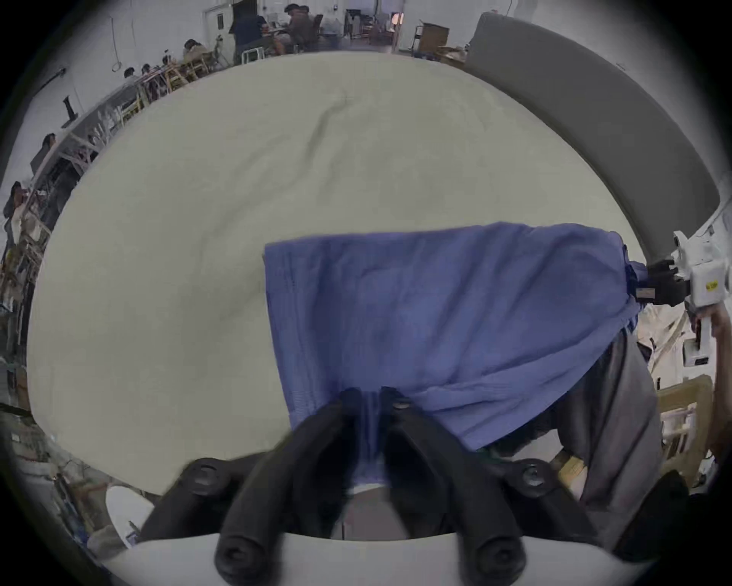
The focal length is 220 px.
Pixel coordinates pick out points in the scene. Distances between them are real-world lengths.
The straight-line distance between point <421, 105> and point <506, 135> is 21.0 centimeters.
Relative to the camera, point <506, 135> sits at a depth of 34.2 centimeters.
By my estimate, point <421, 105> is 33.0 centimeters from the camera.
